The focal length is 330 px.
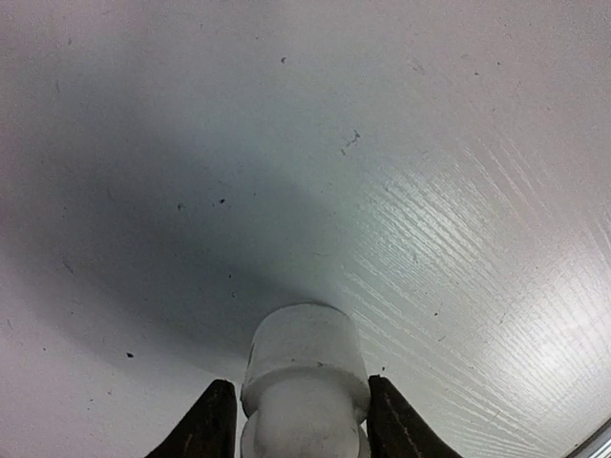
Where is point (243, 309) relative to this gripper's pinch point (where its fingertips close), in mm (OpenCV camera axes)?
(-20, -25, 12)

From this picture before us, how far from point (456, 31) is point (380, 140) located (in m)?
0.041

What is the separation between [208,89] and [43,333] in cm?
13.1

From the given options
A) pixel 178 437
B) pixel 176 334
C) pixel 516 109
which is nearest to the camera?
pixel 178 437

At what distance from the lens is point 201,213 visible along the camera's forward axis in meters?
0.095

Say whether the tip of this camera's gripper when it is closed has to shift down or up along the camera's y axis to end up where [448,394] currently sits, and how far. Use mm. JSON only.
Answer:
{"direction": "down", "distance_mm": 20}

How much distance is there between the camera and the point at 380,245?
0.319ft

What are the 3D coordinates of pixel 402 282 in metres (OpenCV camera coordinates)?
(0.033, 0.017, 0.101)

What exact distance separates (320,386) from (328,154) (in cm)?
6.1

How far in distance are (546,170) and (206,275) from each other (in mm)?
119

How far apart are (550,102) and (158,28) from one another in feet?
0.407

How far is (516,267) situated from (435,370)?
1.99 inches

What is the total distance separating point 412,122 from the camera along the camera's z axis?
85 mm

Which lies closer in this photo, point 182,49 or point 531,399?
point 182,49

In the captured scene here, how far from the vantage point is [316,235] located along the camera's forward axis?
9.7 cm

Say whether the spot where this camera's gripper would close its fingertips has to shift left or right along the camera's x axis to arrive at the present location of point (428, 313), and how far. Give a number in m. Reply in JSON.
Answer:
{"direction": "right", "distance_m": 0.042}

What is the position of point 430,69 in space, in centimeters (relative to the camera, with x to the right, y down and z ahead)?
(3.7, -4.5, 8.0)

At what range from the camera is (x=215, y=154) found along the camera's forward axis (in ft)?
0.293

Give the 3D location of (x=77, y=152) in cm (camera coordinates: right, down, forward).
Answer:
(-7.2, -2.5, 8.9)

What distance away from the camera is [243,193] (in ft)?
0.305

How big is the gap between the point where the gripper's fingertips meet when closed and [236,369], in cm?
3.3

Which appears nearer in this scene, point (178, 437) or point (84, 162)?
point (178, 437)

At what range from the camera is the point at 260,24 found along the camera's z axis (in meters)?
0.077

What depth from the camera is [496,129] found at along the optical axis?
0.084 m

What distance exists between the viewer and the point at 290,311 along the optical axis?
0.333 feet

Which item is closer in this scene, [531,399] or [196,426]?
[196,426]

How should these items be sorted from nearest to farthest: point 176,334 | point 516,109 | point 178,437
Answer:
point 178,437 < point 516,109 < point 176,334
